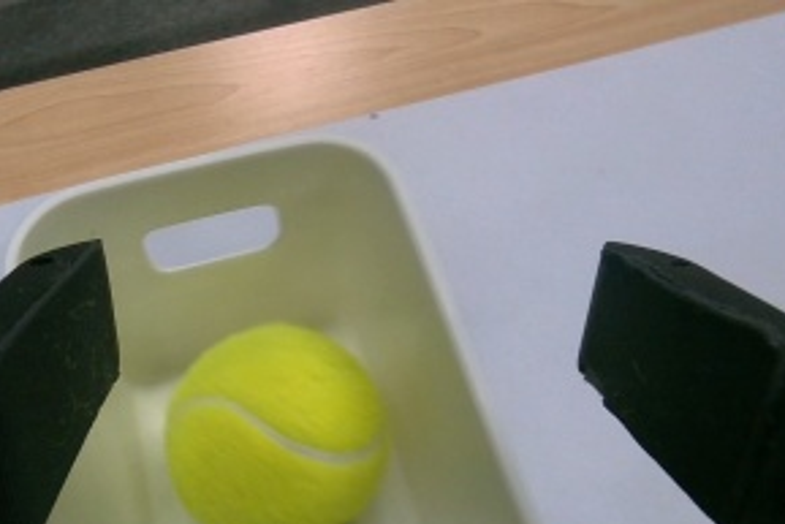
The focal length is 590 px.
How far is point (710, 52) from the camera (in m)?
0.303
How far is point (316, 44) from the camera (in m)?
0.340
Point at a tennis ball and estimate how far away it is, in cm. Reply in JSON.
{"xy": [275, 441], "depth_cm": 16.4}
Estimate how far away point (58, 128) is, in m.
0.314
